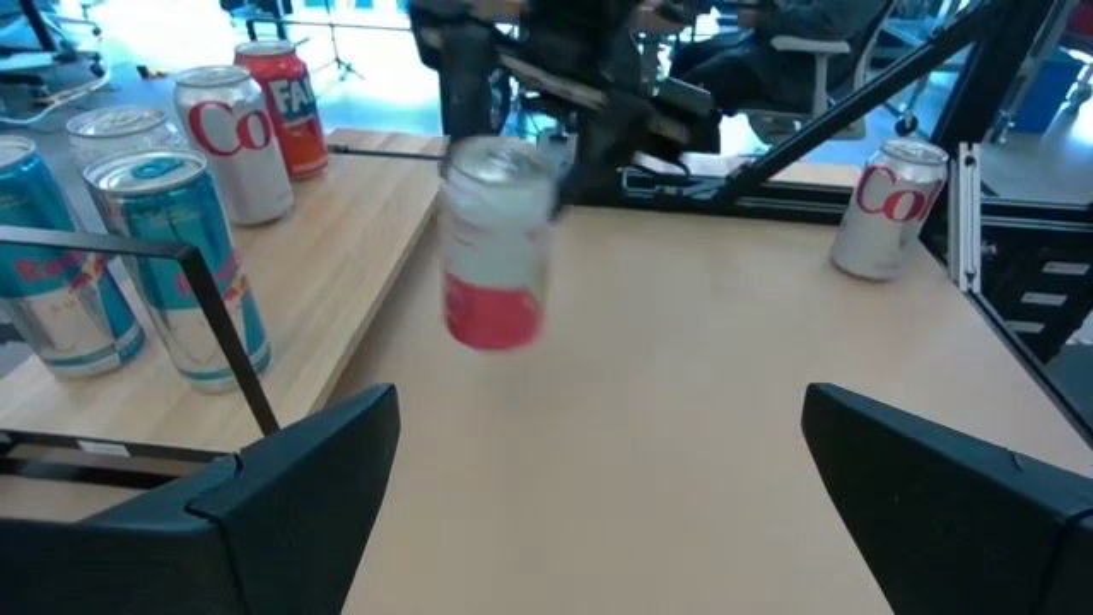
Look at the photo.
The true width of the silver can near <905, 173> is 6.5 centimetres.
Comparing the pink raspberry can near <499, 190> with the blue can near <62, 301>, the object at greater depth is the blue can.
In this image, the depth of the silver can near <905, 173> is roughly 46.8 centimetres.
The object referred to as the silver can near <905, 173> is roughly 12.7 centimetres long.
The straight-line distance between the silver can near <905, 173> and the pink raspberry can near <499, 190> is 39.6 centimetres.
